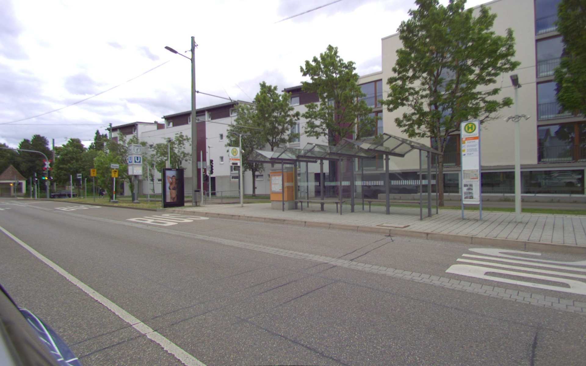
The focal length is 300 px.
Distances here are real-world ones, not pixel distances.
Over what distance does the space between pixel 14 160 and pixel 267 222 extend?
75.5 metres

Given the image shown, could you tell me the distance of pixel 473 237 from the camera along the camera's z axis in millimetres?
7113

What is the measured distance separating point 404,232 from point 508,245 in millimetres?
2280

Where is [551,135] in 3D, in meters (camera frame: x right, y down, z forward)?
(18.40, -3.15, 21.34)

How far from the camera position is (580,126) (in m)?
18.4

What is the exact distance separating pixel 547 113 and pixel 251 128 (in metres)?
21.9

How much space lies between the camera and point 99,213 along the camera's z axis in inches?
736

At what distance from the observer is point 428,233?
778 cm

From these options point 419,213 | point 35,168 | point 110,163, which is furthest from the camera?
point 35,168

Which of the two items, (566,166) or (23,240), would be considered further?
(566,166)

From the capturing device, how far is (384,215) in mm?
11407

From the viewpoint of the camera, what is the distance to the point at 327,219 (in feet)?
35.3

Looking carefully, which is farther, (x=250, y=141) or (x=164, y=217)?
(x=250, y=141)

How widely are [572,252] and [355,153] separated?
737 centimetres

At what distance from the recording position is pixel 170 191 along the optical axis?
1862 centimetres

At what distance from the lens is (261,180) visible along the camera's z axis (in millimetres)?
34784

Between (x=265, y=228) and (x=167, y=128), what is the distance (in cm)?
3754

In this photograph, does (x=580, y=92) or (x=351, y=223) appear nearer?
(x=351, y=223)

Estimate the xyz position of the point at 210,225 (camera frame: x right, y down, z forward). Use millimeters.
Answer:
(-2966, 1599, 11562)

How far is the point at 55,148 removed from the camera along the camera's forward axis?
53065 millimetres

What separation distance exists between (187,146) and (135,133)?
1184cm

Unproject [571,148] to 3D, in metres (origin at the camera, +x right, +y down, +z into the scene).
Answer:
(19.08, -2.19, 20.54)

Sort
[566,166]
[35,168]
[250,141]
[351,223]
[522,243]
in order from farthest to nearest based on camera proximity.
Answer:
[35,168] > [250,141] > [566,166] > [351,223] > [522,243]
